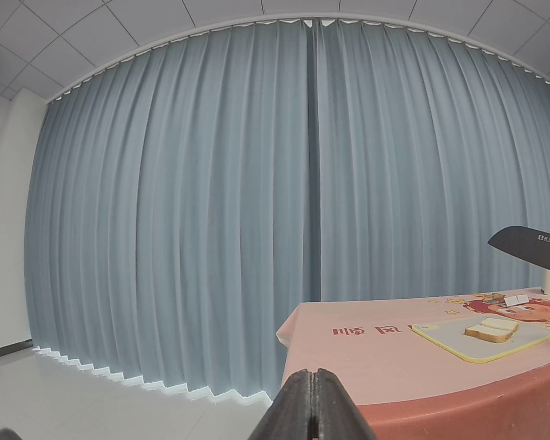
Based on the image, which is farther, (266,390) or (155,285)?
(155,285)

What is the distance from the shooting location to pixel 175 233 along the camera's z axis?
1.399 m

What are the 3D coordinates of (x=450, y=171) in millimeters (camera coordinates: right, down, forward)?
(1119, -367, 1188)

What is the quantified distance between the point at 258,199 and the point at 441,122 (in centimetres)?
136.2

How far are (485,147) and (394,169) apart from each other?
2.627 feet

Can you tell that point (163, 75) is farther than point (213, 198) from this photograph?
Yes

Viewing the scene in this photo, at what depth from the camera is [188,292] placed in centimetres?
133.5

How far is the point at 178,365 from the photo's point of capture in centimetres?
128.4

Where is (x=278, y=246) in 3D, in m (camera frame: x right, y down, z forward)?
(0.020, 0.147, 1.265)

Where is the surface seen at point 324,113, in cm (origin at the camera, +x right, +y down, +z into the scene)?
(29.5, -68.2, 134.6)

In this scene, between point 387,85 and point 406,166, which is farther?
point 387,85

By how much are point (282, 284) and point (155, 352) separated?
1.061 metres

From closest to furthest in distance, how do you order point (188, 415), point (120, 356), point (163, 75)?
point (188, 415) → point (120, 356) → point (163, 75)

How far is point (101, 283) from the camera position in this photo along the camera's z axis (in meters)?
1.448

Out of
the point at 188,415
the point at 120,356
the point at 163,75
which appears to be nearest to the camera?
the point at 188,415

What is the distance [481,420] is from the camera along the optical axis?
10.3cm

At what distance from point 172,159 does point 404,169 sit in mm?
1523

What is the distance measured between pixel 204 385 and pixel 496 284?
2.175 m

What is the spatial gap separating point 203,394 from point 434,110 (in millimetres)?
2547

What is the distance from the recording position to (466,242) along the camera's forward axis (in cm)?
110.0

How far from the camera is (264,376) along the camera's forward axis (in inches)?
46.23

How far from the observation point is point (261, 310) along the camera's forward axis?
48.58 inches

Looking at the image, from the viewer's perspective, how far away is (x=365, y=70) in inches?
55.78
